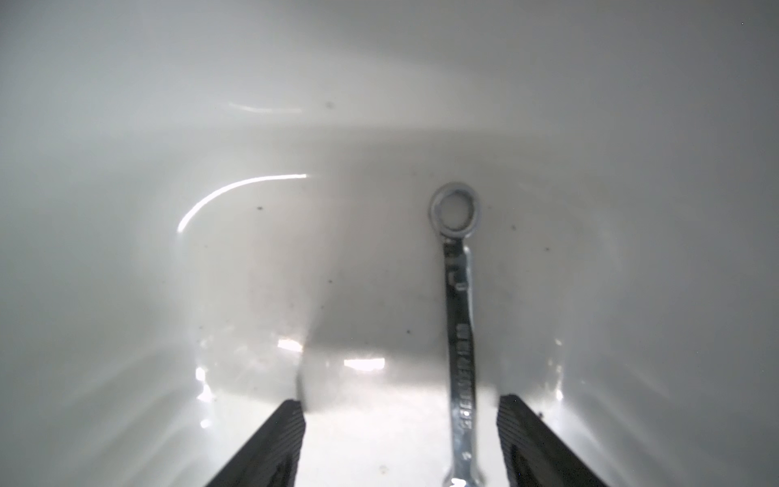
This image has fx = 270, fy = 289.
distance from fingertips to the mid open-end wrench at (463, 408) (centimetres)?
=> 2.7 cm.
